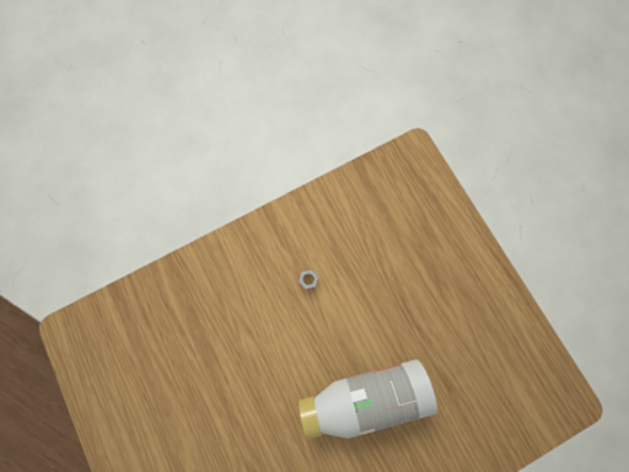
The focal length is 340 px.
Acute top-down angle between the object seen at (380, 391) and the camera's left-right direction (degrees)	14
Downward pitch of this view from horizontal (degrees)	80
